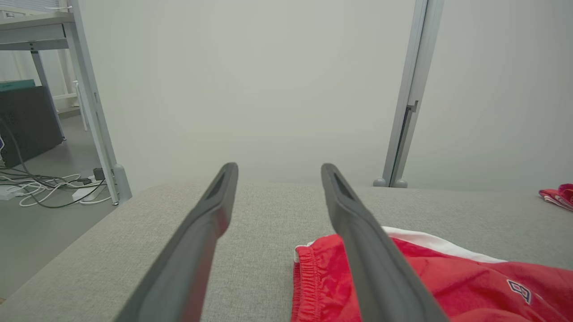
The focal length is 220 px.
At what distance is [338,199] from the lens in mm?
81

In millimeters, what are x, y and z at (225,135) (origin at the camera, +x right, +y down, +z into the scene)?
(-204, -61, 751)

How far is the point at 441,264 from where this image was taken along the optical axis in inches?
8.14

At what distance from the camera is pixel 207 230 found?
69 millimetres

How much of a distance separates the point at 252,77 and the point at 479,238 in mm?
635

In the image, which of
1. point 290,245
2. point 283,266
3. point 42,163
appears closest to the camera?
point 283,266

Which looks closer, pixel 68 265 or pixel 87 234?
pixel 68 265

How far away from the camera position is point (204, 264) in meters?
0.06

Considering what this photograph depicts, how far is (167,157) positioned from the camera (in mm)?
812

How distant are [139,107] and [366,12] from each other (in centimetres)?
77.1

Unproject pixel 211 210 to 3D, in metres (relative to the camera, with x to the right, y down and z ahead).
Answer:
(-0.025, 0.019, 0.074)

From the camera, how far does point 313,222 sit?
33.8 centimetres

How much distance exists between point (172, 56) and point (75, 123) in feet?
8.75

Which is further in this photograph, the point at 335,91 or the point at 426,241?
the point at 335,91

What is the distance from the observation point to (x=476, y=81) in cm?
60.4

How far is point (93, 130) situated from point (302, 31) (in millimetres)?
896

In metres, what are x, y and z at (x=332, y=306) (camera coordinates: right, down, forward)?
(0.042, 0.135, 0.190)

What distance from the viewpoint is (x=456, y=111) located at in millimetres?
639

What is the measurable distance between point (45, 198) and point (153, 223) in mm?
1316

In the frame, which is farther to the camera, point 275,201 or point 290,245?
point 275,201

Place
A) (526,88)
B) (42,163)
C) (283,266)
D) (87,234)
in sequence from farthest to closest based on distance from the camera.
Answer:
(42,163)
(526,88)
(87,234)
(283,266)

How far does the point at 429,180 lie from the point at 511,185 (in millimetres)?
277

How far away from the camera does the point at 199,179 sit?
2.708 feet
